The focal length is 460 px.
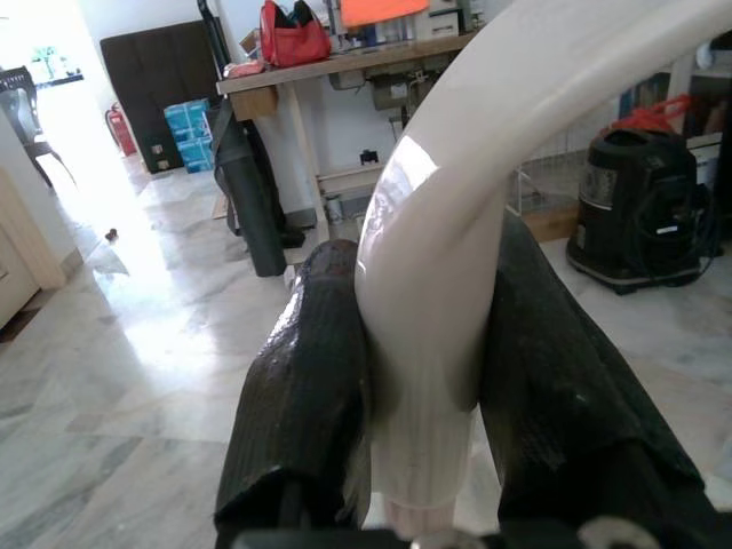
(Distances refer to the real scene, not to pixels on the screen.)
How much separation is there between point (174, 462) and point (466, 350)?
114.4 cm

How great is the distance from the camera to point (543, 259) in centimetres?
7.7

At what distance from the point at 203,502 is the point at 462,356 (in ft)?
3.427

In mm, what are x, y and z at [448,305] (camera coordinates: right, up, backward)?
(11, -5, -62)

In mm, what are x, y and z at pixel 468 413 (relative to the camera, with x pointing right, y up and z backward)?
(18, -26, -82)

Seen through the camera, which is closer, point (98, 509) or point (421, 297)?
point (421, 297)

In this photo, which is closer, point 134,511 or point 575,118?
point 575,118

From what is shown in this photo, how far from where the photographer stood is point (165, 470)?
1.014m

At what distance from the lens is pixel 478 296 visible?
64 mm

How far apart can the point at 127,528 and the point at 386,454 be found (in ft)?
3.534

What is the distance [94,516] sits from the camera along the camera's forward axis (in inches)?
37.20

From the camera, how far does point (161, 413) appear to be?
1.167 meters

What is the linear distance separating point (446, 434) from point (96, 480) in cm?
121.3

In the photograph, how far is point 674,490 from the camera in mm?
66

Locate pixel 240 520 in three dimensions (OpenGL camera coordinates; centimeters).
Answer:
(-1.7, -3.4, -6.2)

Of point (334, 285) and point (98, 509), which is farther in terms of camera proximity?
point (98, 509)

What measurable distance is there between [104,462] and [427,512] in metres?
1.218

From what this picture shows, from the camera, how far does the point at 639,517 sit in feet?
0.202

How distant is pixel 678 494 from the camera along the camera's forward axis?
6.6 centimetres

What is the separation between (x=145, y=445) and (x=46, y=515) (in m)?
0.216

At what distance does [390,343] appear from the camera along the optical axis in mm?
66
